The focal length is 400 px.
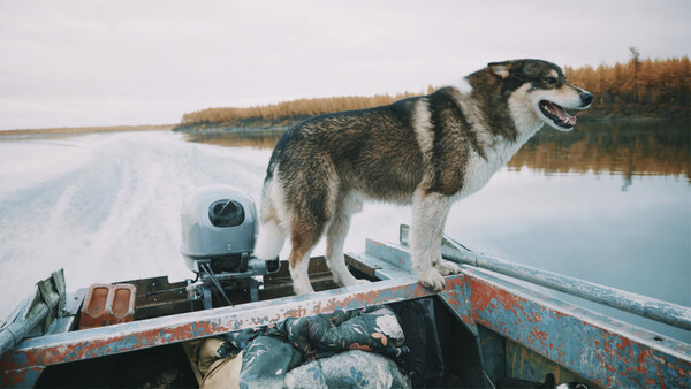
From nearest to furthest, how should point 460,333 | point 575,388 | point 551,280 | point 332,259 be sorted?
point 575,388
point 551,280
point 460,333
point 332,259

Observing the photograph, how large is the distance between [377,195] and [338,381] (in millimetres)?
1556

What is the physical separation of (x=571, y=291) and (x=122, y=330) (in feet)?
7.39

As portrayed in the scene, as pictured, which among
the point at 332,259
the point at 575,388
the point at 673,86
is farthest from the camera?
the point at 673,86

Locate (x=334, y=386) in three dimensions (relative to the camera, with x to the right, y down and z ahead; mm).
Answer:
(-51, 900, 1893)

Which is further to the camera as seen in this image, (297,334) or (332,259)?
(332,259)

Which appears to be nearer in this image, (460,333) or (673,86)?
(460,333)

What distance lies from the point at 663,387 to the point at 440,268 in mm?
1495

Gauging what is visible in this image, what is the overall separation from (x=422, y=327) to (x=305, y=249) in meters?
0.96

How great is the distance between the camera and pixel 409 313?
2.71 metres

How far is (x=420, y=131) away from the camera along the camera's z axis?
118 inches

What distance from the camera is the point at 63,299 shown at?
2.54m

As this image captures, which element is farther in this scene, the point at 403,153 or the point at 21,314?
the point at 403,153

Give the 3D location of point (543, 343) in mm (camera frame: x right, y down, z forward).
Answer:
(1026, 775, 2096)

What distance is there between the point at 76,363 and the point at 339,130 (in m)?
2.12

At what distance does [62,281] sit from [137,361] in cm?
70

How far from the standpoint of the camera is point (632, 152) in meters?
19.9

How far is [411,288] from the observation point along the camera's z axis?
257 cm

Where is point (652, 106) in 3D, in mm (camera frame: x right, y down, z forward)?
(12364, -3549, 16250)

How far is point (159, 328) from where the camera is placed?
6.41 feet

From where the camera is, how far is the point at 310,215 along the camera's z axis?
9.43 ft

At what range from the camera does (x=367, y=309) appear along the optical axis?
2.34m

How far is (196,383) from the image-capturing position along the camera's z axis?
2.53 m
